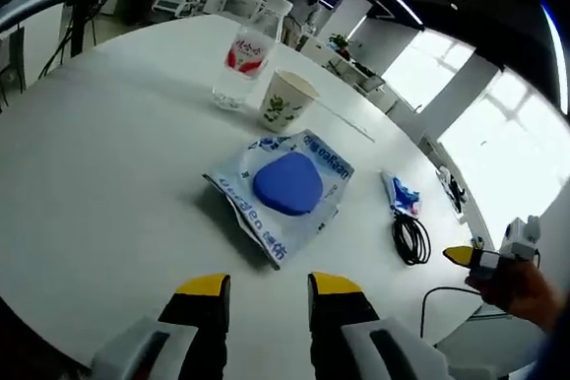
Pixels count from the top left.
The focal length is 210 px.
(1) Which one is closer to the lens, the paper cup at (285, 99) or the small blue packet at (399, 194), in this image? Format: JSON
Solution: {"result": "paper cup"}
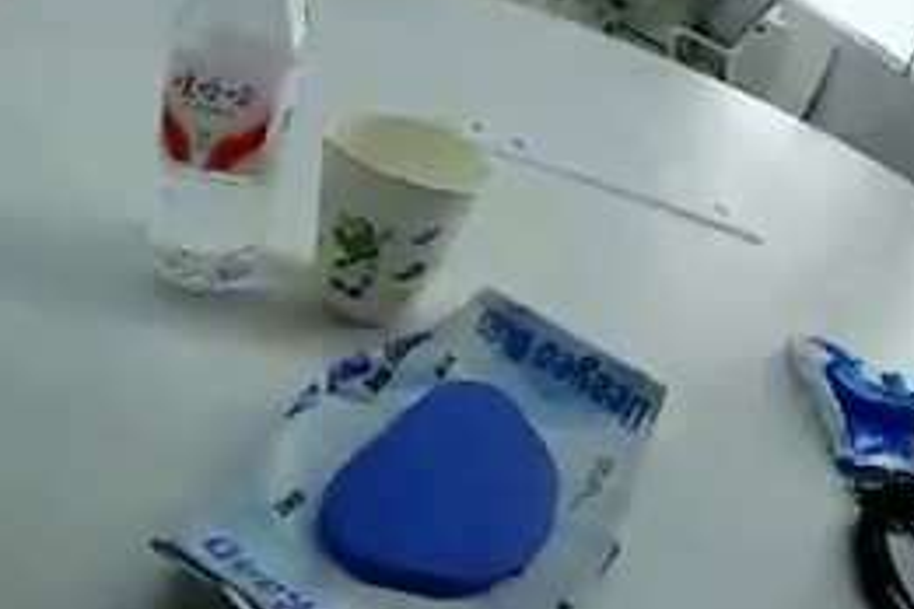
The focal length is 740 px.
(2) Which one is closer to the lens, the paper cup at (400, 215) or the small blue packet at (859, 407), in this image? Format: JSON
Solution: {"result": "paper cup"}
